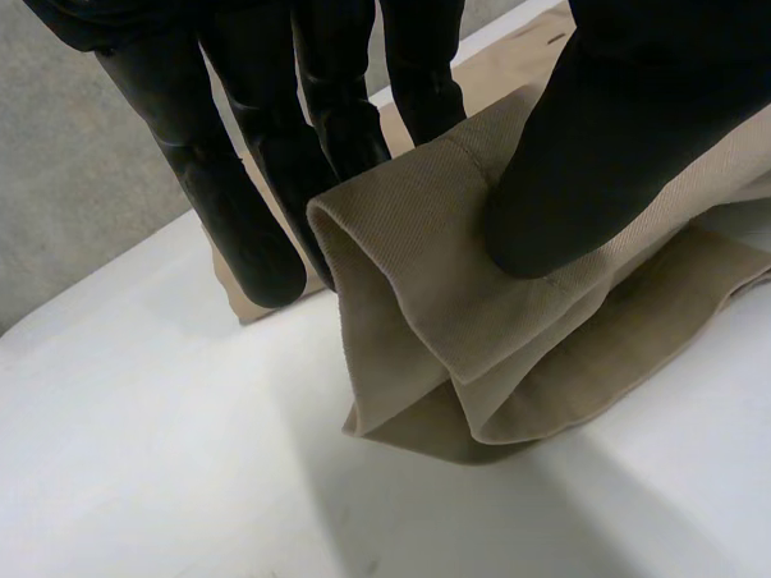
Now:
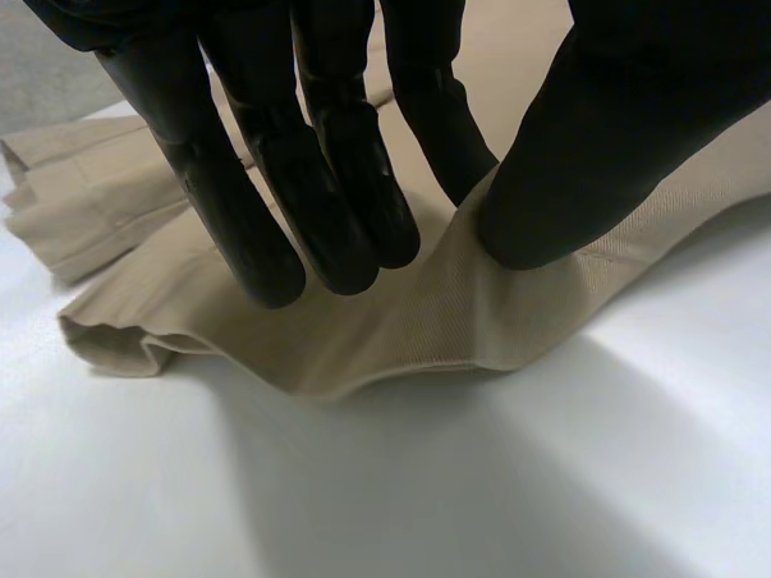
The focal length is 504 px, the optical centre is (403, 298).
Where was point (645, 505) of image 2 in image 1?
out of view
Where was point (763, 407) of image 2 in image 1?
out of view
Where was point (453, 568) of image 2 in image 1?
out of view
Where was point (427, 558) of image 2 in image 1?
out of view
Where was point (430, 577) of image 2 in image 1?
out of view
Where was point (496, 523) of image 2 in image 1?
out of view
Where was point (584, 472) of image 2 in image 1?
out of view
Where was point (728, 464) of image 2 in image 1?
out of view
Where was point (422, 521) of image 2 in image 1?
out of view
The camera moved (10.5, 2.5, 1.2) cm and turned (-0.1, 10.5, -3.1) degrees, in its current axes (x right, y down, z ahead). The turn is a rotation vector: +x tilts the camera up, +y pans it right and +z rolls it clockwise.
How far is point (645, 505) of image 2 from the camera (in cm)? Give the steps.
Same point in image 1: out of view, so can't triangulate
Depth by eye ≈ 18.5 cm
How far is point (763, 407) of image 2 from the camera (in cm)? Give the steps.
Same point in image 1: out of view, so can't triangulate
Depth by eye ≈ 20.3 cm
